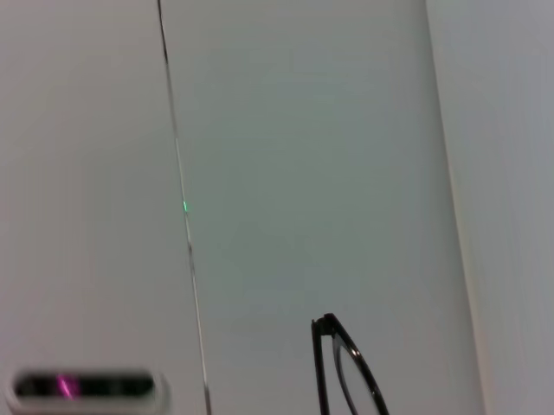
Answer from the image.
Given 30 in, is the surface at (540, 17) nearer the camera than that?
yep

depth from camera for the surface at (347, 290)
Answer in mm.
approx. 639 mm

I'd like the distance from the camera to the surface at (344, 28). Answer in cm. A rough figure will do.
approx. 66 cm

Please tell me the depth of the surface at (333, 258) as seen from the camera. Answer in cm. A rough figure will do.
approx. 64 cm

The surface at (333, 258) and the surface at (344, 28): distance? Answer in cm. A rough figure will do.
approx. 29 cm

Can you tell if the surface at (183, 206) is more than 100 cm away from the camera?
nope

